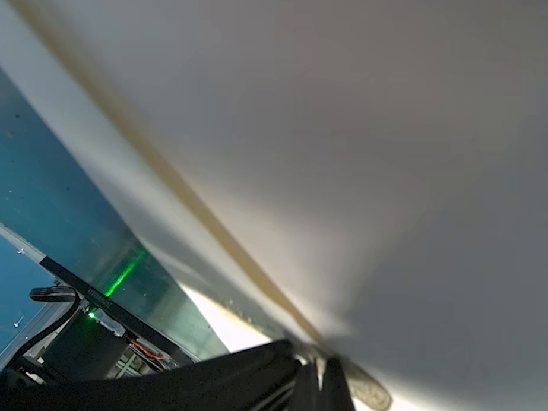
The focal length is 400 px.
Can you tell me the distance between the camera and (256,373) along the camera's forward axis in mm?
97

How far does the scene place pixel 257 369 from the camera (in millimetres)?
98

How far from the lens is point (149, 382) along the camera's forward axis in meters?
0.082

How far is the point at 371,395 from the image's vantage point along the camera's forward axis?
120 mm

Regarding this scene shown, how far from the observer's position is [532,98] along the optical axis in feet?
0.104

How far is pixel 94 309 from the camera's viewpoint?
1.416 ft
